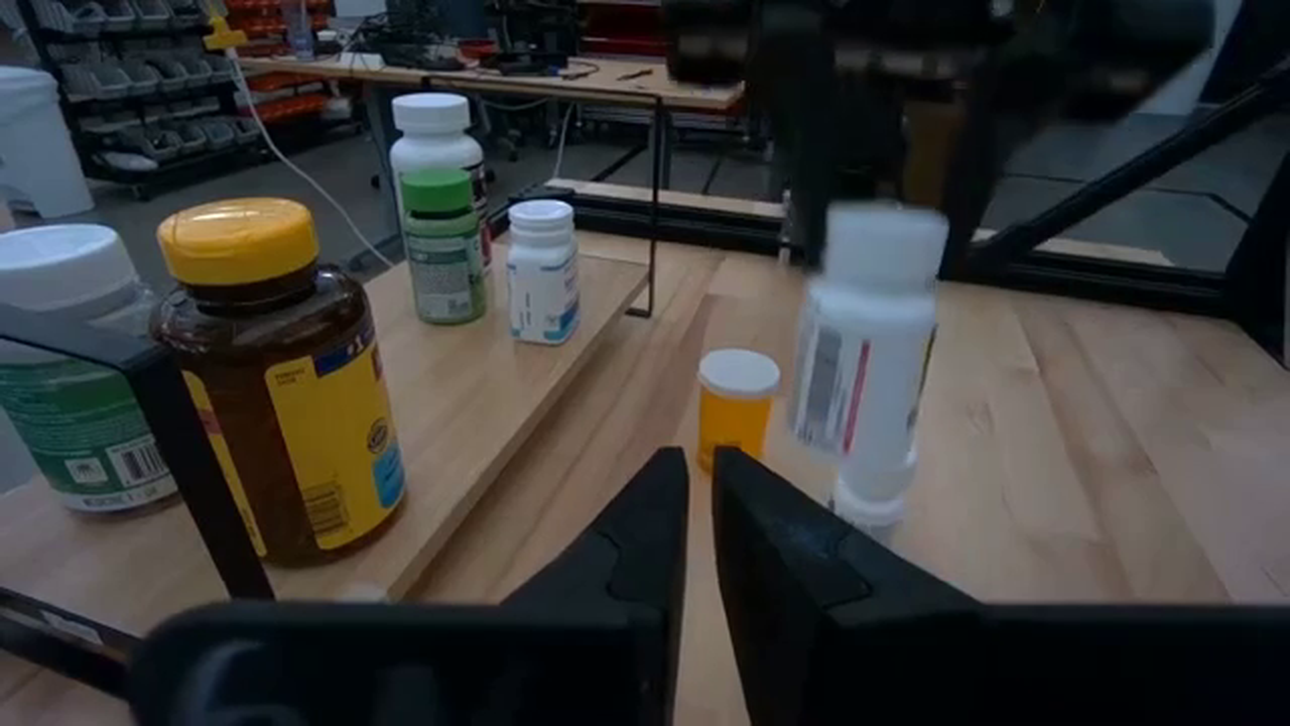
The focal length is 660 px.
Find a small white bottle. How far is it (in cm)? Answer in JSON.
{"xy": [545, 245], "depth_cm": 39.6}
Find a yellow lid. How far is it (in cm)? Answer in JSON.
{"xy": [234, 240], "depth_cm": 20.8}
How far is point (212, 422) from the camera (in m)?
0.224
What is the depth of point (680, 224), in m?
0.725
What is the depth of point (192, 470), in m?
0.163
